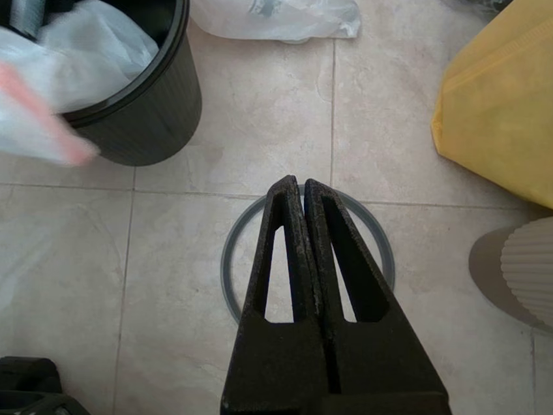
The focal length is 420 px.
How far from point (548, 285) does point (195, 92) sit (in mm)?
480

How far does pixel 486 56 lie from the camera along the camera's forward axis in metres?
0.515

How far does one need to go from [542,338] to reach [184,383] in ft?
1.758

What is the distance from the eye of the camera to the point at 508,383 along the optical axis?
2.018 feet

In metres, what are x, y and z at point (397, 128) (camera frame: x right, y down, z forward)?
(0.182, -0.119, 0.634)

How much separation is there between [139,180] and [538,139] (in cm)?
52.9

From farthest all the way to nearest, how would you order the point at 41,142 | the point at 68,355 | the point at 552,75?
the point at 68,355 → the point at 552,75 → the point at 41,142

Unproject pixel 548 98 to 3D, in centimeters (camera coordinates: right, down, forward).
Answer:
(29.6, -11.8, 45.4)

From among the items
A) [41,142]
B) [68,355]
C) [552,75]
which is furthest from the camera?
[68,355]

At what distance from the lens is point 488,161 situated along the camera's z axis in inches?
21.53

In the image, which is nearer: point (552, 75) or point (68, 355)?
point (552, 75)

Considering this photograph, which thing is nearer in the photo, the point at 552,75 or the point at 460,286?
the point at 552,75

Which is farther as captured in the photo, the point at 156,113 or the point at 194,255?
the point at 194,255

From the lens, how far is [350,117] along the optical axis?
635 millimetres

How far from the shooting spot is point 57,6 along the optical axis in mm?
396

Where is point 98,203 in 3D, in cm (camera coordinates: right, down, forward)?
(-26.7, -0.5, 61.4)

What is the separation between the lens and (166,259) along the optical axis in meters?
0.609

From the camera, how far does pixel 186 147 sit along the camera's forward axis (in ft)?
2.056

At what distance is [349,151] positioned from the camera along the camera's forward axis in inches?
24.82

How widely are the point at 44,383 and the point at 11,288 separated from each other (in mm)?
153

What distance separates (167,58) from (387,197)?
380mm

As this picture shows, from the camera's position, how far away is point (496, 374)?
0.615 meters

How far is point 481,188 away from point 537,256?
0.589 feet
